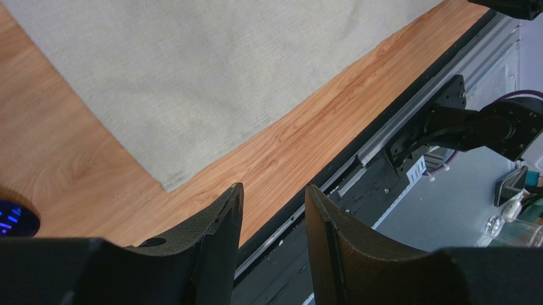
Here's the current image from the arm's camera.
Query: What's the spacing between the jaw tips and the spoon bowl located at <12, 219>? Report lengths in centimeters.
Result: 19.6 centimeters.
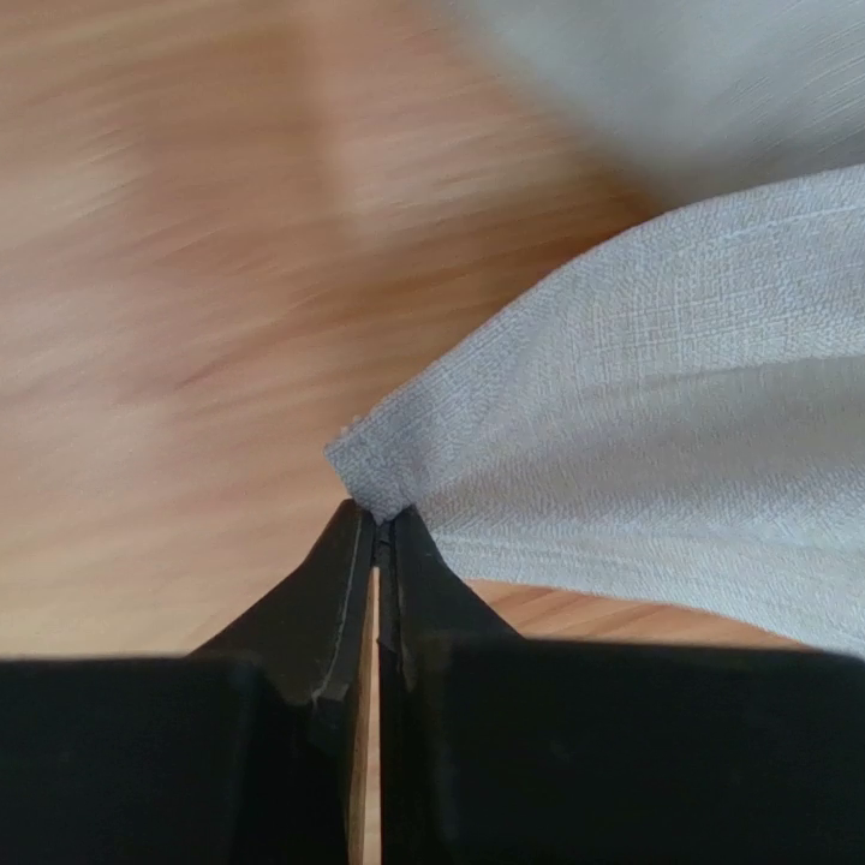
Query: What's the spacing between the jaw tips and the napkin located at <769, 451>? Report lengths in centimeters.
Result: 9.4 centimeters.
